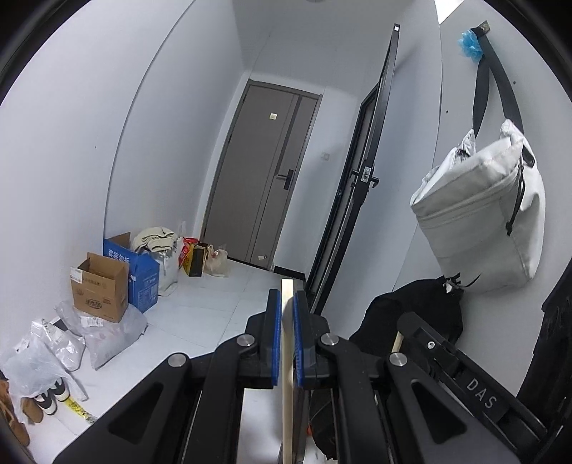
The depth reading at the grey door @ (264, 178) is 2.2 metres.
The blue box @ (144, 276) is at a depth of 1.0 metres.
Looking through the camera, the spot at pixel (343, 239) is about 0.8 metres away.
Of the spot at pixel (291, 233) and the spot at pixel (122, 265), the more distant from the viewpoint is the spot at pixel (291, 233).
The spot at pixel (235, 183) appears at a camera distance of 2.3 metres.
